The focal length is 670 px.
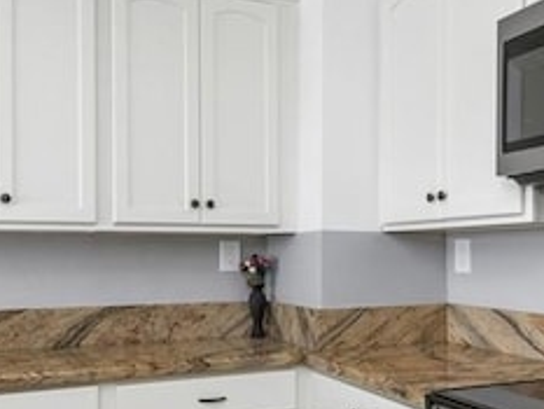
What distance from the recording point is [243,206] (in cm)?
264

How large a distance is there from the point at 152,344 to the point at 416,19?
160 centimetres

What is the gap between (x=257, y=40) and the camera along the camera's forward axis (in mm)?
2688

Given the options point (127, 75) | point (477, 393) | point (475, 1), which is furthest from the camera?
point (127, 75)

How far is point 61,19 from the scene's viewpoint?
239 centimetres

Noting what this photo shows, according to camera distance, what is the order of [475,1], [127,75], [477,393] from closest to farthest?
[477,393]
[475,1]
[127,75]

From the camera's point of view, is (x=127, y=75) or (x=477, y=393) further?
(x=127, y=75)

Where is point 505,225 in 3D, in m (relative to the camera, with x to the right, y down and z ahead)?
(0.72, 0.07, 2.07)

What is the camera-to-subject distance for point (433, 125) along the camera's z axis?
2.30m

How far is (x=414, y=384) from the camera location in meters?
1.88

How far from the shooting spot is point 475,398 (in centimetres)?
168

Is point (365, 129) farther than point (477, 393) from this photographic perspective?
Yes

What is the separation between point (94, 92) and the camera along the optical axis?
244 cm

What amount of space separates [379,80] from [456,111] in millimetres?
564

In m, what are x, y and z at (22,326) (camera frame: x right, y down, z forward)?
(-0.95, 0.46, 2.57)

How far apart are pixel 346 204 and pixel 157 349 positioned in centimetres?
91

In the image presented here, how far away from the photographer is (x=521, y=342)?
2.34m

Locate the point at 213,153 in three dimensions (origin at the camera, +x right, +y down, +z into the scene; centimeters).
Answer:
(-22, -20, 260)

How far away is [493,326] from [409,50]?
106cm

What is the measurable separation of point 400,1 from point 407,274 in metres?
1.05

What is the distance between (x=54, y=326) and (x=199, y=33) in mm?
1254

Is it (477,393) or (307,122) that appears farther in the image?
(307,122)

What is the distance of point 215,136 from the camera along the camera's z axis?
2606 millimetres
